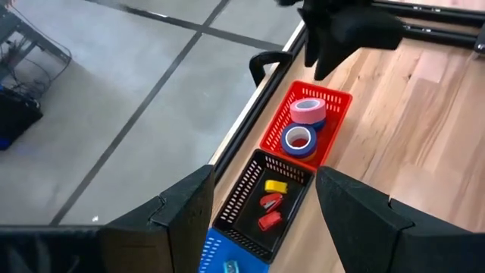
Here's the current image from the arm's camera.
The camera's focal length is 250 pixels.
Up or down: where is the black basket at pixel (241, 212) in the image relative to the pink tape roll at pixel (307, 108)?
down
Is the blue tape roll at pixel (297, 131) outside the sphere of radius 10 centimetres centered on the gripper fingertips? Reply YES or NO.
YES
With the blue tape roll at pixel (297, 131) as reference, answer right or left: where is the blue basket at pixel (221, 251) in the image?
left
Seen from the wrist camera, is moving the blue basket at pixel (221, 251) toward the pink tape roll at pixel (307, 108) a move to the right or to the left?
right
What's the vertical direction in the image for the gripper to approach the blue basket at pixel (221, 251)?
down
Horizontally in the image, which side of the black basket at pixel (241, 212) is the gripper on?
right
